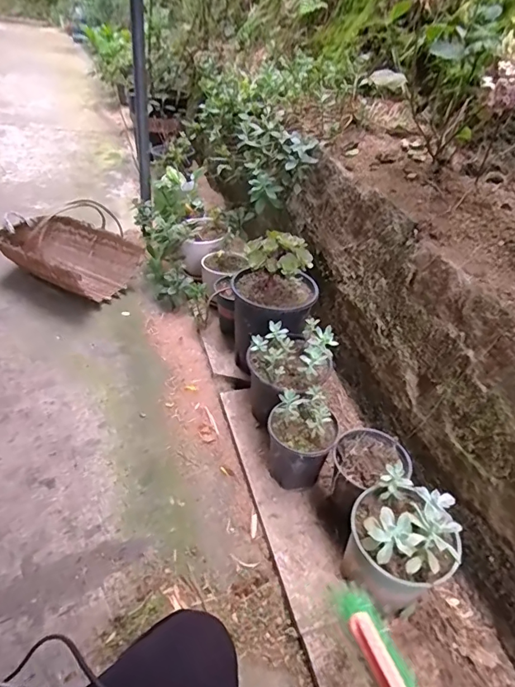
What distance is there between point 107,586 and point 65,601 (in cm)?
7.5

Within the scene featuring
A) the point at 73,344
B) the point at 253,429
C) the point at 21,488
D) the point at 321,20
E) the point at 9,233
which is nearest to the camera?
the point at 21,488

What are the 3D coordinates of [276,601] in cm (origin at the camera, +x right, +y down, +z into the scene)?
(3.7, 50.6, 87.4)

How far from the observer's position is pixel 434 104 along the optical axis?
128.5 centimetres

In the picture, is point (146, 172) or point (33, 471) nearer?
point (33, 471)

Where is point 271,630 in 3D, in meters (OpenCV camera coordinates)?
(0.026, 0.539, 0.837)

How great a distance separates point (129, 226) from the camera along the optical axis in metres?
2.621

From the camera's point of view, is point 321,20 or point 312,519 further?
point 321,20

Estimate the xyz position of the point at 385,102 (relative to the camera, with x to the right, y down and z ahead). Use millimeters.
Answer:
(448, -846, 1562)

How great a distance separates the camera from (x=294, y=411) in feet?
3.284

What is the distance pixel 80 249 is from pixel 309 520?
162.9cm

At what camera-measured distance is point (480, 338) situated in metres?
0.874

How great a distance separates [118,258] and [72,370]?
0.724 m

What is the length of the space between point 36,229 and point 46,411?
1000 mm

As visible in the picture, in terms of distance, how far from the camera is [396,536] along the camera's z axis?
28.60 inches

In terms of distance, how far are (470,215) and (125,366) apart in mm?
1066

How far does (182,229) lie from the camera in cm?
185.4

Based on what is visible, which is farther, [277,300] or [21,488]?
[277,300]

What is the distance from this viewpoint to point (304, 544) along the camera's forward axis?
3.108 ft

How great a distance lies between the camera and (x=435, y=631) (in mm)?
834

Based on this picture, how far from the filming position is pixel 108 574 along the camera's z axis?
2.889 feet

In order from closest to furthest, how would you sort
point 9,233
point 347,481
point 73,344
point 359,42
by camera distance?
1. point 347,481
2. point 73,344
3. point 359,42
4. point 9,233

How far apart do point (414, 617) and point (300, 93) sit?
175.3cm
